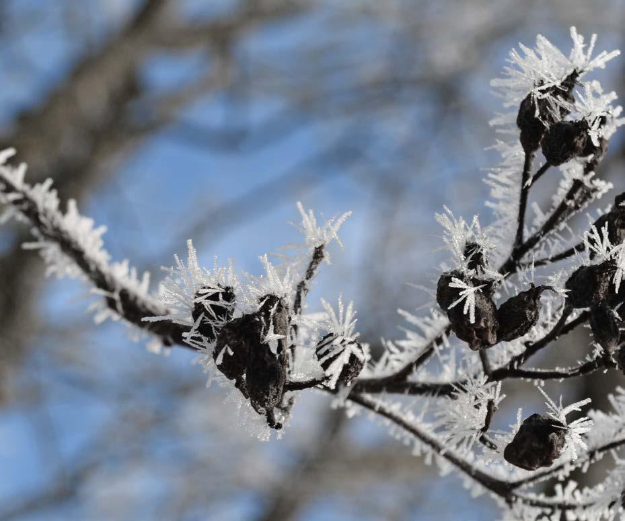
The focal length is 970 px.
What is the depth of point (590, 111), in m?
0.156
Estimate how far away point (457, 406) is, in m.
0.157
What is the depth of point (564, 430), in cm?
14.9
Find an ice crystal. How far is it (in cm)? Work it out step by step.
Pixel: (571, 426)
Edge pixels: (539, 387), (586, 448)
Size in pixels = √((586 − 539)² + (448 − 387)²) = 77 px
Real size ≈ 1.2 cm
Depth = focal length × real size / size in pixels = 970 × 1.2 / 77 = 15.1 cm
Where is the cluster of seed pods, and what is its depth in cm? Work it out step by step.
Pixel: (255, 349)
Edge pixels: (193, 311), (348, 384)
Size in pixels = √((348 − 193)² + (384 − 311)²) = 171 px
Real size ≈ 2.5 cm
Depth = focal length × real size / size in pixels = 970 × 2.5 / 171 = 14.2 cm
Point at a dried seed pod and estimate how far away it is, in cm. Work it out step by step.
Pixel: (265, 380)
Edge pixels: (260, 341), (270, 426)
Size in pixels = √((270 − 260)² + (426 − 341)²) = 86 px
Real size ≈ 1.2 cm
Depth = focal length × real size / size in pixels = 970 × 1.2 / 86 = 13.5 cm
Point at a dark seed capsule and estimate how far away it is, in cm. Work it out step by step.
Pixel: (543, 112)
Edge pixels: (521, 144), (576, 71)
Size in pixels = √((576 − 521)² + (144 − 71)²) = 91 px
Real size ≈ 1.5 cm
Depth = focal length × real size / size in pixels = 970 × 1.5 / 91 = 16.0 cm
